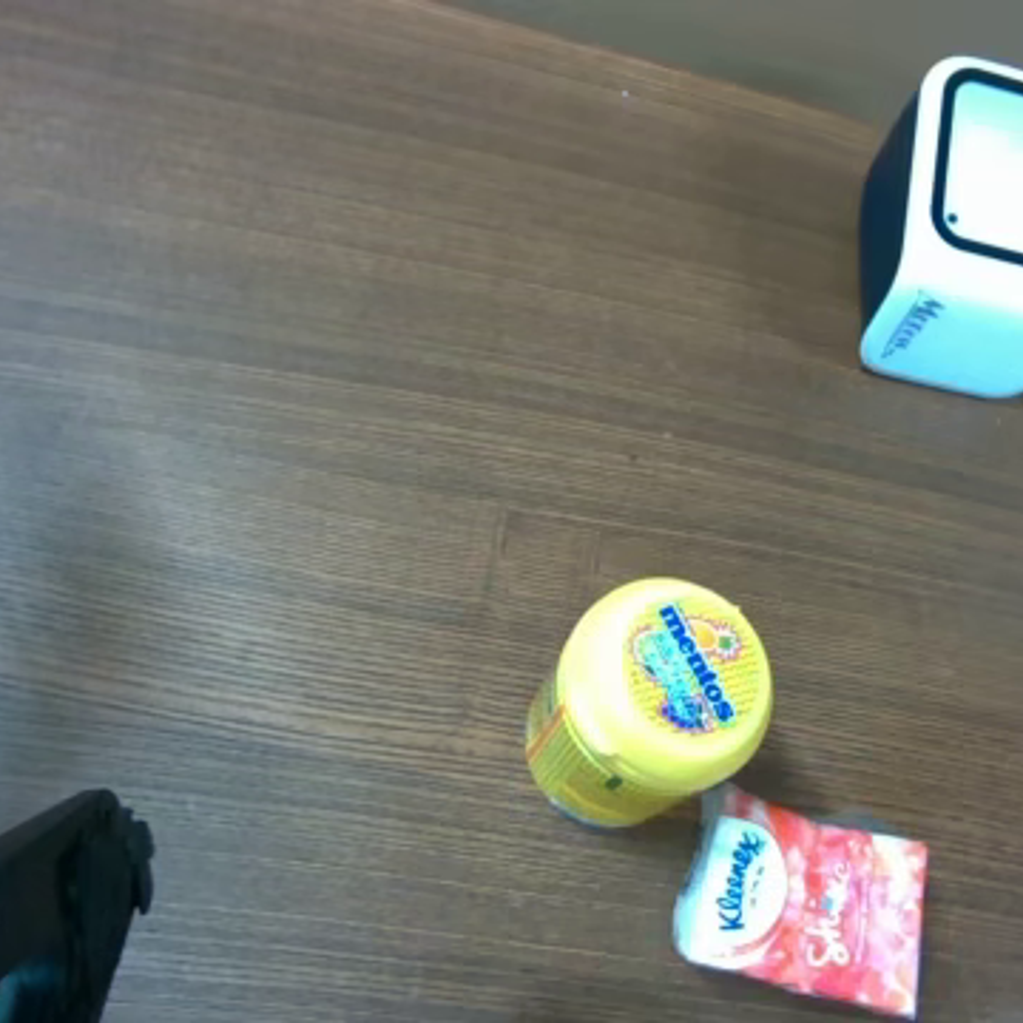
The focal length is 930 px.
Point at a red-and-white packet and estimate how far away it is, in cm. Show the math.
Location: (799, 905)
Edge pixels: (692, 869), (920, 932)
Size in the image = √((920 − 692)² + (932 − 869)²) = 237 px
True size ≈ 7.4 cm
Distance from the camera = focal length × true size ÷ size in the image = 930 × 7.4 ÷ 237 = 29.0 cm
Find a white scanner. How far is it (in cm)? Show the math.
Location: (987, 169)
Edge pixels: (967, 392), (990, 63)
Size in the image = √((990 − 967)² + (392 − 63)²) = 330 px
True size ≈ 14.1 cm
Distance from the camera = focal length × true size ÷ size in the image = 930 × 14.1 ÷ 330 = 39.7 cm
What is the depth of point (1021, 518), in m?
0.406
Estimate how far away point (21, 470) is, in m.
0.320
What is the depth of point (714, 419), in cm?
39.4
